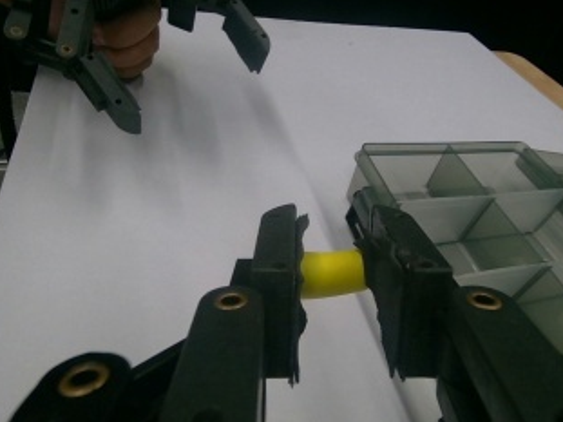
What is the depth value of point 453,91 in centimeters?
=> About 40.3 centimeters
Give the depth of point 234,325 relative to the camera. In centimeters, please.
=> About 6.3 centimeters
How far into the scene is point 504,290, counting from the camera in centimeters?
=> About 19.7 centimeters
